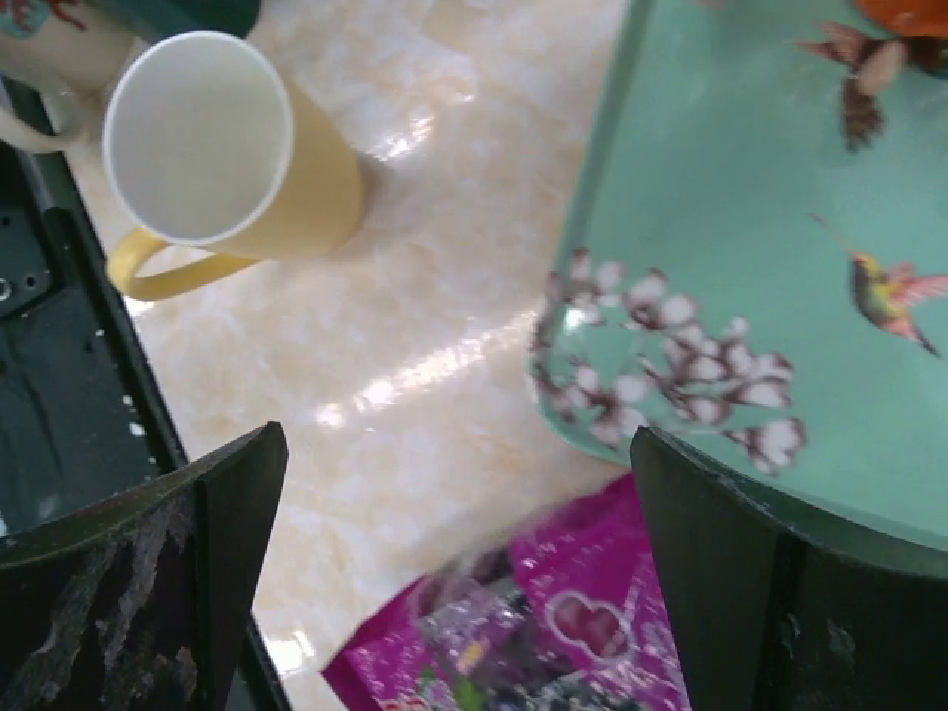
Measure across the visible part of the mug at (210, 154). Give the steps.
True span ≈ 9.1 cm
Opposite edges: (110, 184), (330, 120)
Span in the image = √((330 − 110)² + (184 − 120)²) = 229 px
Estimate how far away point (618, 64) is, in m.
0.275
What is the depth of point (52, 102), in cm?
32.4
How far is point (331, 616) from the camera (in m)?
0.327
